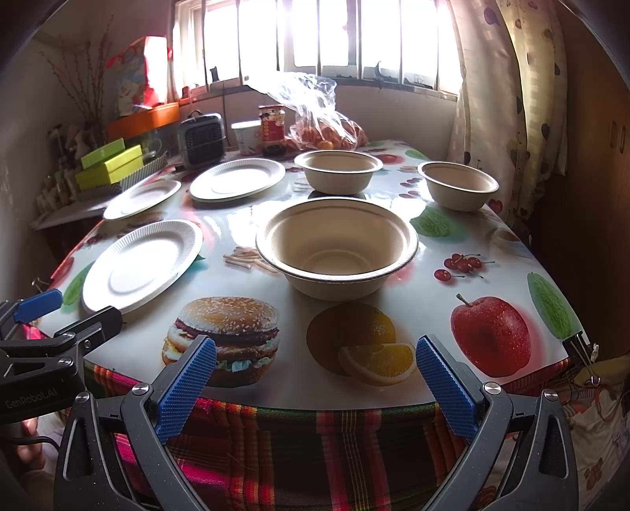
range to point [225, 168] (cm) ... 44.1
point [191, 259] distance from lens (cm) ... 22.3
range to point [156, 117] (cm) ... 56.7
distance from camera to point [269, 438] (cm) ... 12.7
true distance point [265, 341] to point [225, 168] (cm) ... 40.2
